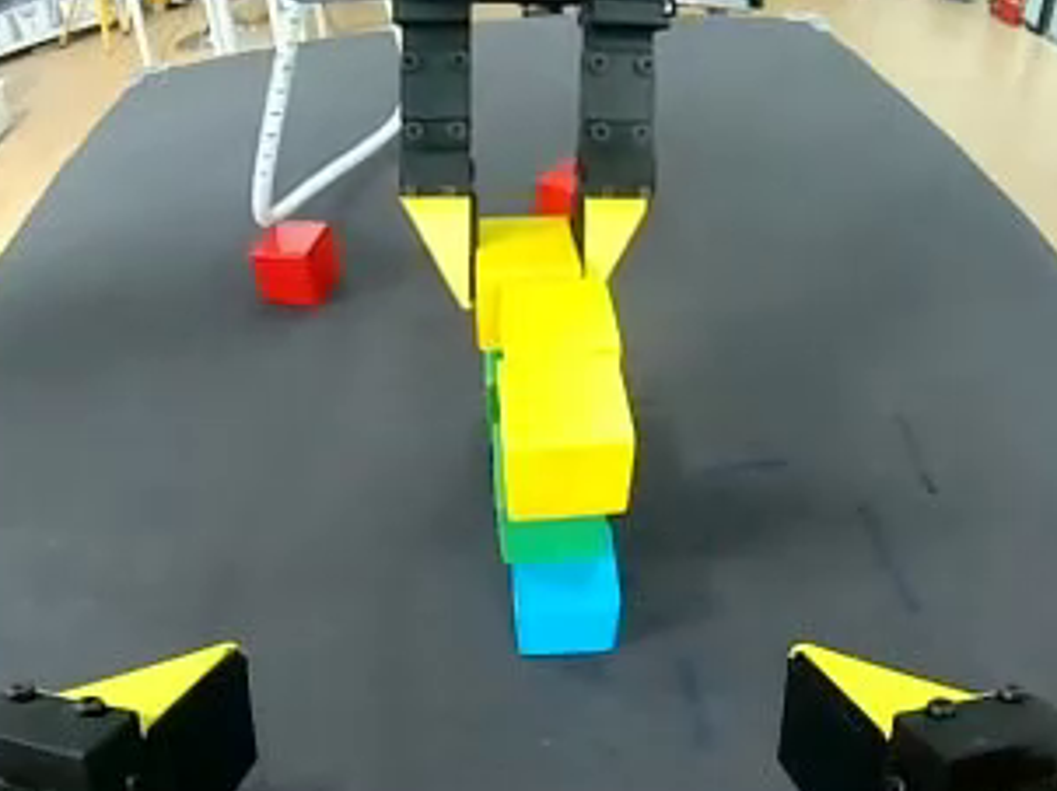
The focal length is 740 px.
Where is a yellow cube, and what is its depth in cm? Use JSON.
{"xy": [565, 407], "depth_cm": 17.3}
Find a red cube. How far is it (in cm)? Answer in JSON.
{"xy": [299, 257], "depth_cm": 32.3}
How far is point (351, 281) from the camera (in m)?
0.35
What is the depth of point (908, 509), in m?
0.25
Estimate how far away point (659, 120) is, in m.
0.46
